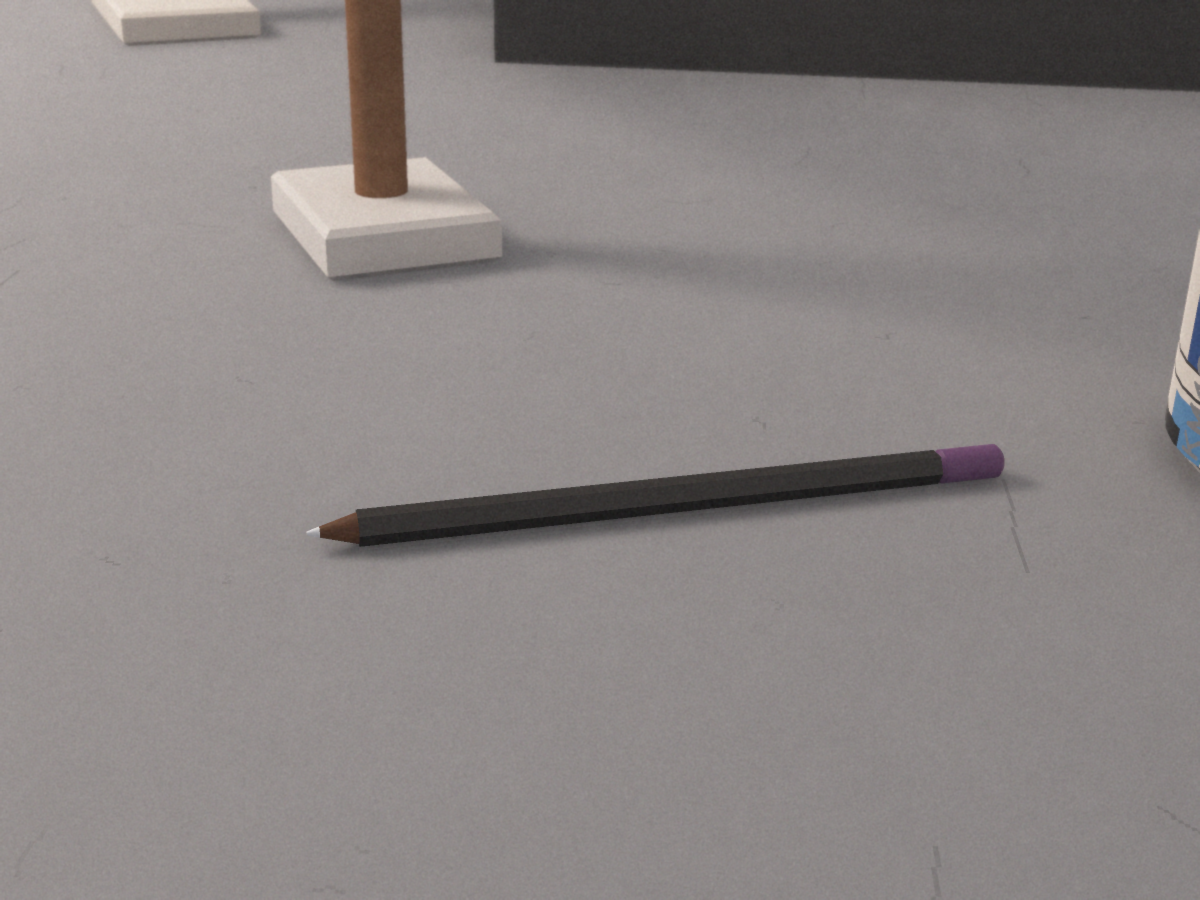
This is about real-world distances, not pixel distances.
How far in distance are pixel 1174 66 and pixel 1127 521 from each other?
42.5 centimetres

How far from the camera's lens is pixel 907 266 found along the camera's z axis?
465 millimetres

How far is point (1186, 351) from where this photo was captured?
33.5 centimetres

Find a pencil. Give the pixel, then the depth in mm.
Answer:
[661, 495], 317 mm

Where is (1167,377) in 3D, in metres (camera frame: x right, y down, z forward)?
(0.141, -0.018, 0.391)

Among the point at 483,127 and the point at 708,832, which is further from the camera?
the point at 483,127

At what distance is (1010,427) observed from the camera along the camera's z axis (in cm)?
36.2

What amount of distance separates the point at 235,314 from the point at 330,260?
34 millimetres

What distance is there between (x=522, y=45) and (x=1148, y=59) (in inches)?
10.75

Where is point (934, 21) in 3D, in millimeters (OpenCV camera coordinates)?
(145, -186, 684)

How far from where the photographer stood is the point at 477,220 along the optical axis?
454mm

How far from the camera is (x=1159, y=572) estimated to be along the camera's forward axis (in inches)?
11.91

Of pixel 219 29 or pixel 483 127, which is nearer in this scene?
pixel 483 127

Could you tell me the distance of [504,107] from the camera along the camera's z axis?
636 mm

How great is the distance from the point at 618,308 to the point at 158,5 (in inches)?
16.54

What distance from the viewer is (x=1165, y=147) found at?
0.60 m

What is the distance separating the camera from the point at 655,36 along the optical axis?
70.0cm

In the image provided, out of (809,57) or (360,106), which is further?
(809,57)
